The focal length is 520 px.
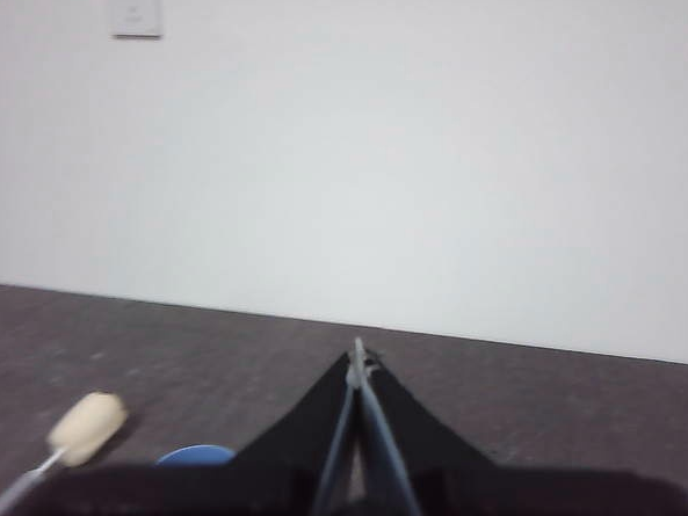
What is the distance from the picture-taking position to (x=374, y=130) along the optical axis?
80.7 cm

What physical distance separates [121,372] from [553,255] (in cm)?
66.9

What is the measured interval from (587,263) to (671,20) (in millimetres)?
351

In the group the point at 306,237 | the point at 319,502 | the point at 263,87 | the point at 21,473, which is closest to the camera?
the point at 319,502

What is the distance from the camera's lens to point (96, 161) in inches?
35.94

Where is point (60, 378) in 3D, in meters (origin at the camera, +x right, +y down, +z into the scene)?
(-0.393, 0.168, 0.739)

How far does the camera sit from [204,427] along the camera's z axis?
65.4 centimetres

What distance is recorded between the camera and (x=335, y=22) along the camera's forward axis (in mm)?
771

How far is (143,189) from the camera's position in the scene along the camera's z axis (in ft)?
2.994

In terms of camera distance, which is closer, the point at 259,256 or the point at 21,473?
the point at 21,473

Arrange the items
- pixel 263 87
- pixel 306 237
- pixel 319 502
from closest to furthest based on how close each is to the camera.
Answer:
pixel 319 502 < pixel 263 87 < pixel 306 237

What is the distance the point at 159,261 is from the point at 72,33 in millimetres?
391

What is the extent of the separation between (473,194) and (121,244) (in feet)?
2.043

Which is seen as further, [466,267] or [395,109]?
[466,267]

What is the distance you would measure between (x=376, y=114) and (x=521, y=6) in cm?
24.4

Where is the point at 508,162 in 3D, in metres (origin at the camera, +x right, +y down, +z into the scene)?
(0.248, -0.143, 0.783)

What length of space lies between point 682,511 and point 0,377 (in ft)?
2.857

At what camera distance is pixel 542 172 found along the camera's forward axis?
2.551 ft

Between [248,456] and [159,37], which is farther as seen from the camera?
[159,37]

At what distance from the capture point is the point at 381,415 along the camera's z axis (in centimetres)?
8.4

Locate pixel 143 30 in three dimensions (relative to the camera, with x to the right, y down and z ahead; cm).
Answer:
(-31.1, -35.3, 82.9)

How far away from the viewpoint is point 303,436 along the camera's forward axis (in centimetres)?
7.7

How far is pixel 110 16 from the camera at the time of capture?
32.71 inches
